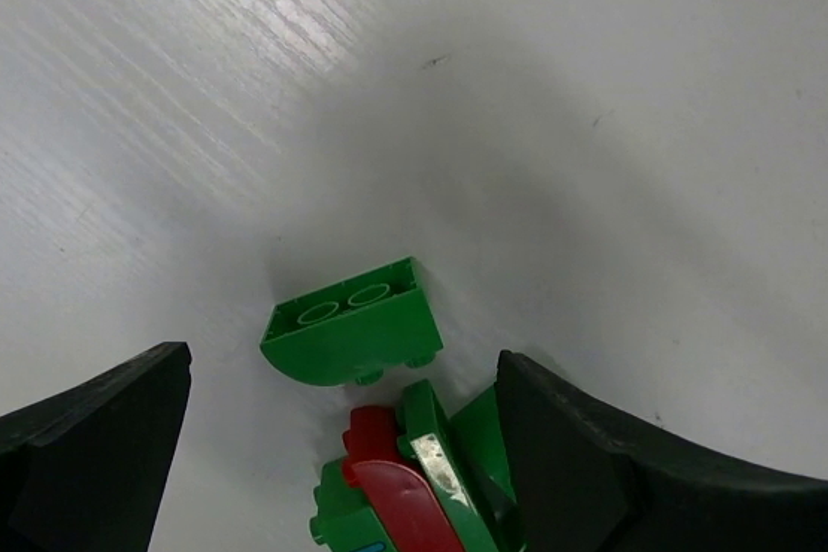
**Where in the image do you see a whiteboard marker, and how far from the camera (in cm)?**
No whiteboard marker in view.

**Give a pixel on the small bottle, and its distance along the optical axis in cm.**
Not in this picture.

**Point to a curved green brick, then give the depth in cm.**
351,324, 16 cm

